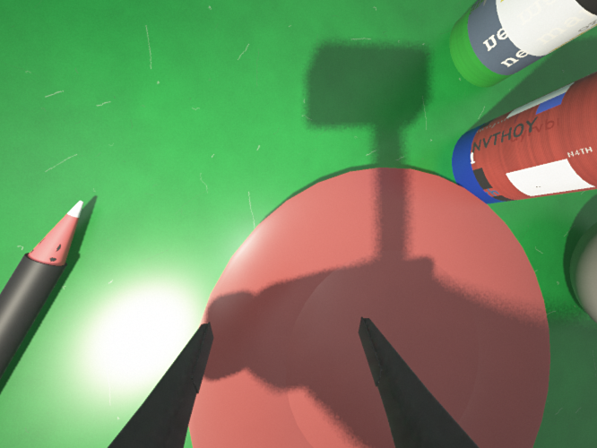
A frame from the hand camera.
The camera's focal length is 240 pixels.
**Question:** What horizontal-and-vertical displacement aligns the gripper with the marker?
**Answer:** Left: 12.1 cm; up: 1.0 cm.

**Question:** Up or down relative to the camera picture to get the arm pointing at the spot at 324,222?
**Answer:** Up.

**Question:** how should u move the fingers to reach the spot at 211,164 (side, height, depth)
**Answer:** Left: 4.3 cm; up: 5.9 cm; forward: 6.9 cm.

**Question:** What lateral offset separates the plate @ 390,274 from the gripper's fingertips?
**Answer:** Right: 7.1 cm.

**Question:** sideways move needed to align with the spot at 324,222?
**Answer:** Right: 2.5 cm.

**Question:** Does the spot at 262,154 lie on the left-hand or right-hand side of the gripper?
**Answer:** Left.

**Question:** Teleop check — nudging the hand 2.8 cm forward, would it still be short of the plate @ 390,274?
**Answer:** Yes.

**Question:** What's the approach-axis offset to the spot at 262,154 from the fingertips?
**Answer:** Around 7.8 cm.

